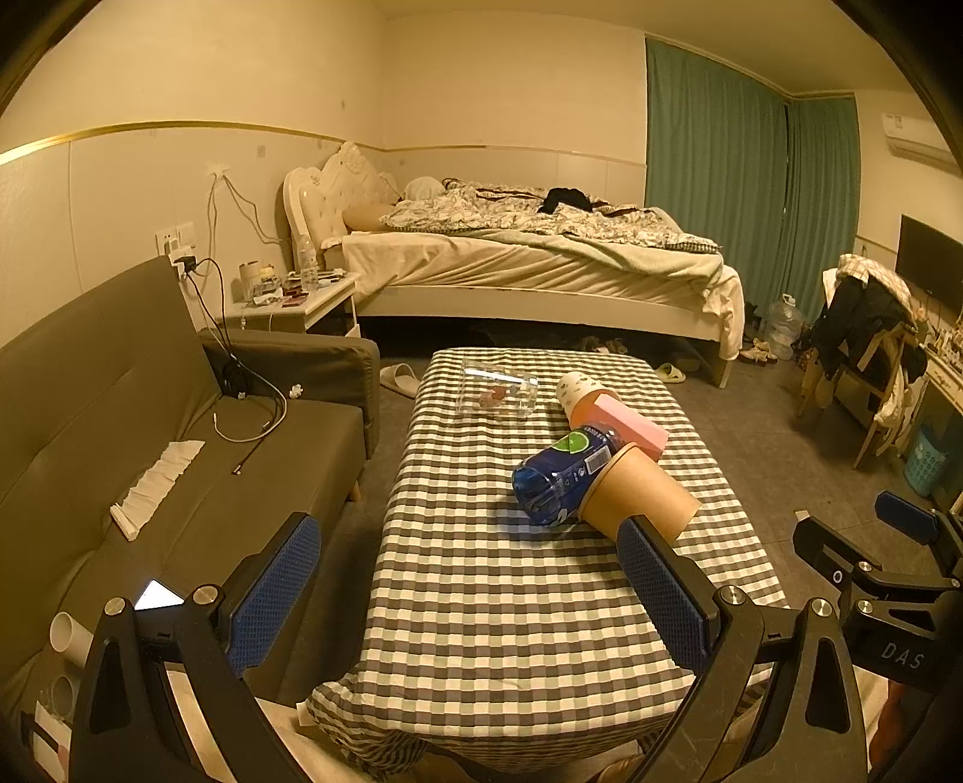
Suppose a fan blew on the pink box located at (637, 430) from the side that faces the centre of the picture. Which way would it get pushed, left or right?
Right.
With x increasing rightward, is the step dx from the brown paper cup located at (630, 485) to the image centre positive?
No.
